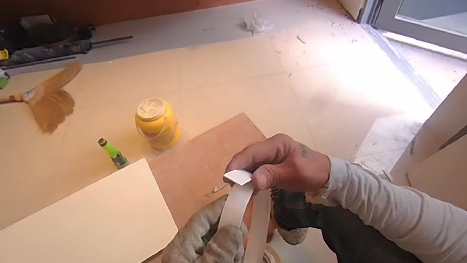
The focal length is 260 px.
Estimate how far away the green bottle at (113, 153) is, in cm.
113.1
